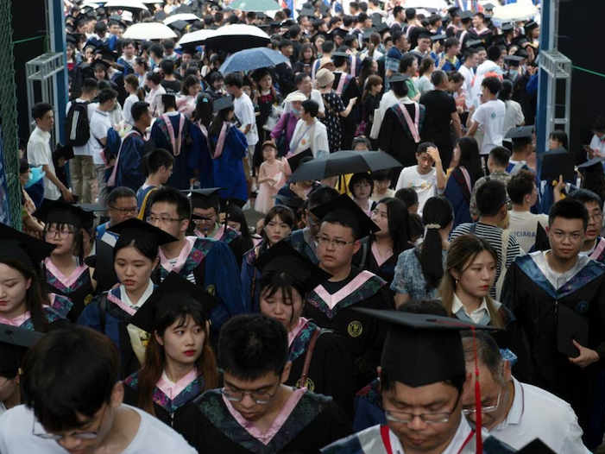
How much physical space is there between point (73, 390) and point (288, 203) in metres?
5.77

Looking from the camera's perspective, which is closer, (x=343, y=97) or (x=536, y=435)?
(x=536, y=435)

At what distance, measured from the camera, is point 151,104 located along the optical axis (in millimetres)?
15296

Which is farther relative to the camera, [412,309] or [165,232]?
[165,232]

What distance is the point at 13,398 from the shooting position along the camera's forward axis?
14.1 feet

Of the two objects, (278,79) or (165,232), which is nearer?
(165,232)

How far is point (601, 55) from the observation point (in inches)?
554

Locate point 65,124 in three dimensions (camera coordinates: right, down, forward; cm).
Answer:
(-284, -122, 1310)

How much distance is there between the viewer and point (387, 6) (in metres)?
27.8

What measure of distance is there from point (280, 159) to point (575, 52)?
4319mm

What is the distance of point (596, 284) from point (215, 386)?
7.69 feet

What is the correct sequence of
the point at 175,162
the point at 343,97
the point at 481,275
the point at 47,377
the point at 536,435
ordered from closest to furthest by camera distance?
the point at 47,377 → the point at 536,435 → the point at 481,275 → the point at 175,162 → the point at 343,97

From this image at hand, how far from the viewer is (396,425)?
306 cm

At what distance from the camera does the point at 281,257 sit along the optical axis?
527cm

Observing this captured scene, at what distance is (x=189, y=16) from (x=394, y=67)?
8.47m

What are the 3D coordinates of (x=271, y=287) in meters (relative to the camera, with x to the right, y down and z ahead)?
(-0.14, 0.28, 5.01)

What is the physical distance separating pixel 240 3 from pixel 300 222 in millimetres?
13692

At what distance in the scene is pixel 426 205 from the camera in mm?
6592

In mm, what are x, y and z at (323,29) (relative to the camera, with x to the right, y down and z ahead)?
(435, -4136, 22887)

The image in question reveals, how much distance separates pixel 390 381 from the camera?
10.3 feet

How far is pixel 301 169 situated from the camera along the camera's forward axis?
26.5ft

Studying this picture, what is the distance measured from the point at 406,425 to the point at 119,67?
54.0 feet

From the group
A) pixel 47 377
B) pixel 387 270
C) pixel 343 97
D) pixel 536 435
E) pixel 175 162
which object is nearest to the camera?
pixel 47 377
